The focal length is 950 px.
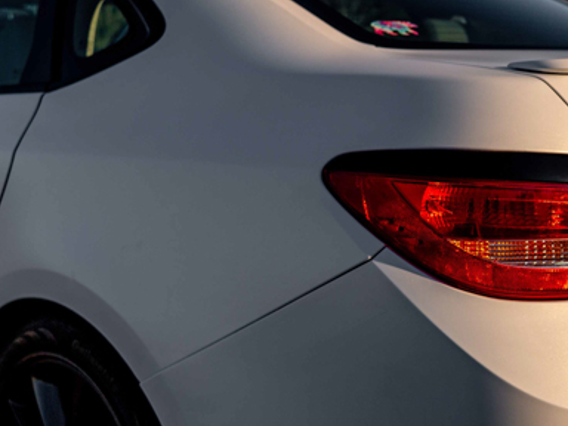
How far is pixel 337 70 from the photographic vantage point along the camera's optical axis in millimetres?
1558

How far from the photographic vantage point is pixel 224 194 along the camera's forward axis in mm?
1554

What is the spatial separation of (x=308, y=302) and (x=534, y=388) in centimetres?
35

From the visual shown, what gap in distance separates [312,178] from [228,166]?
0.59ft

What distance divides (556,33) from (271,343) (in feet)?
3.50

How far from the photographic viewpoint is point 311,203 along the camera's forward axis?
56.7 inches

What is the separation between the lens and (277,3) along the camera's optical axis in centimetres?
184

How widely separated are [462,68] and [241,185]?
15.4 inches

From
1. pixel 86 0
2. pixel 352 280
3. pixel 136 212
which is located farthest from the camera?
pixel 86 0

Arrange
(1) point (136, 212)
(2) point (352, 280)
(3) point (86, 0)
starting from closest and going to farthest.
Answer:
(2) point (352, 280) < (1) point (136, 212) < (3) point (86, 0)

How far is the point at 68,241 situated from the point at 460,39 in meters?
0.88

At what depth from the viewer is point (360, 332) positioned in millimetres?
1375

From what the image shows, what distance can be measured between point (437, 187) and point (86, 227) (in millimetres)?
708

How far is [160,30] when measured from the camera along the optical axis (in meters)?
1.86

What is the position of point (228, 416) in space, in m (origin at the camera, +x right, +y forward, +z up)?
(-0.09, 1.53, -0.33)

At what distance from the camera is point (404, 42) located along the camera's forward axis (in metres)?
1.76

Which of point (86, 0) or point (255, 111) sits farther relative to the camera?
point (86, 0)

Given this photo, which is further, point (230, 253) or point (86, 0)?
point (86, 0)

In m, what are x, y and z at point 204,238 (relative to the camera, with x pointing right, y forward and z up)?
(-0.13, 1.57, -0.04)

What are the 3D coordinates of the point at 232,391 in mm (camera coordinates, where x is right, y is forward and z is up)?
(-81, 1518, -284)

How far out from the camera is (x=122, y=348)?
1.68m

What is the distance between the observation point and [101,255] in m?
1.72
